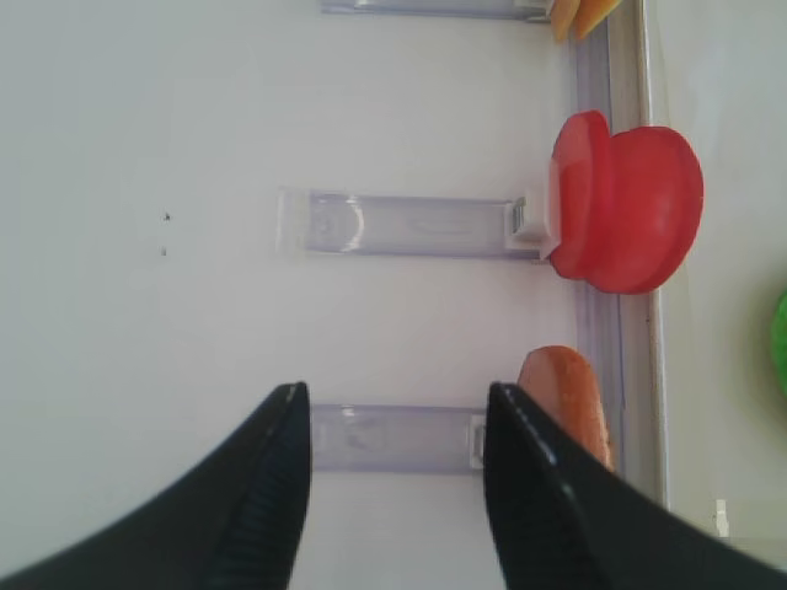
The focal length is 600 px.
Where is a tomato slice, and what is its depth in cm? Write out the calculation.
Location: (581, 154)
Endpoints: (581, 278), (583, 112)
Apparent size = √((583 - 581)² + (278 - 112)²) = 166 px
Physical size ≈ 7.6 cm
Depth = focal length · physical size / apparent size = 600 · 7.6 / 166 = 27.5 cm
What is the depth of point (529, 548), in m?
0.090
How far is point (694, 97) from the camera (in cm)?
35.8
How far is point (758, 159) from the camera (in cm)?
35.0
